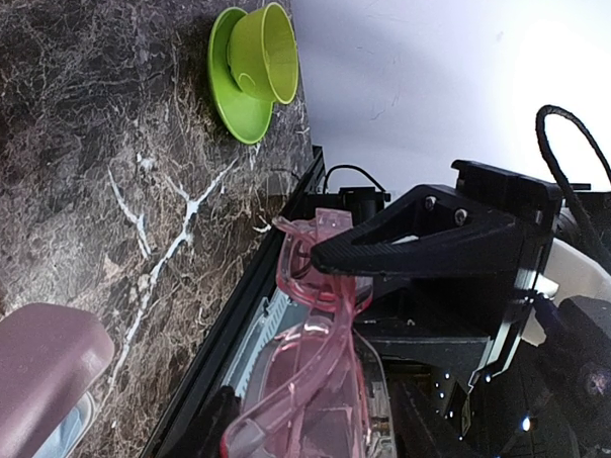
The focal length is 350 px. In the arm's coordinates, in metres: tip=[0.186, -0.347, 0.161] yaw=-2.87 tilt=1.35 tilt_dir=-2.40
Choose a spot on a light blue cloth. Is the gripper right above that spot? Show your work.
Light blue cloth: pixel (66, 435)
Where the gripper would land: (318, 400)
Offset right in the image ≈ 0.004 m
Offset up in the image ≈ -0.060 m
Image right, in the arm's axes = (cos(yaw), sin(yaw)) = (cos(-2.87), sin(-2.87)) = (-0.963, -0.268)
Image up, in the arm's axes = (-sin(yaw), cos(yaw)) = (0.268, -0.963)
Move = offset right × image right + offset up × image up = 0.004 × (-0.963, -0.268) + (-0.060) × (0.268, -0.963) = (-0.020, 0.057) m
New position = tip + move = (0.186, -0.347) + (-0.020, 0.057) = (0.166, -0.290) m
Length of the move = √((-0.020)² + 0.057²) = 0.060 m
Lined up (within 0.02 m)? 0.060 ≥ 0.02, so no
